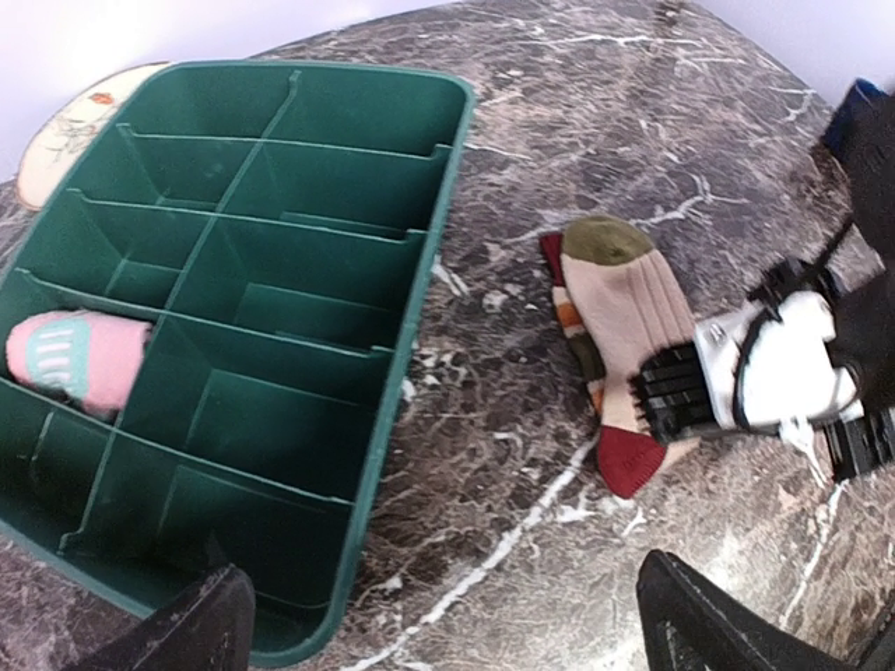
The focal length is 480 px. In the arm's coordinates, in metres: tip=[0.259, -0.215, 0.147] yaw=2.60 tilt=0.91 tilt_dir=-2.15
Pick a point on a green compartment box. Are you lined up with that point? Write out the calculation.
Green compartment box: pixel (330, 171)
Going straight down, the gripper lands at: (432, 582)
Gap right in the picture ~ -0.059 m
Gap up in the picture ~ 0.215 m
Picture right, in the arm's axes = (cos(yaw), sin(yaw)) = (cos(2.60), sin(2.60)) = (-0.857, 0.516)
Picture up, in the arm's axes = (-sin(yaw), cos(yaw)) = (-0.516, -0.857)
Move = gap right * picture right + gap up * picture up = -0.059 * (-0.857, 0.516) + 0.215 * (-0.516, -0.857) = (-0.060, -0.215) m
New position = tip + move = (0.259, -0.215) + (-0.060, -0.215) = (0.199, -0.430) m
Distance to move = sqrt((-0.060)**2 + (-0.215)**2) = 0.223 m
Lined up (within 0.02 m)? 0.223 >= 0.02, so no
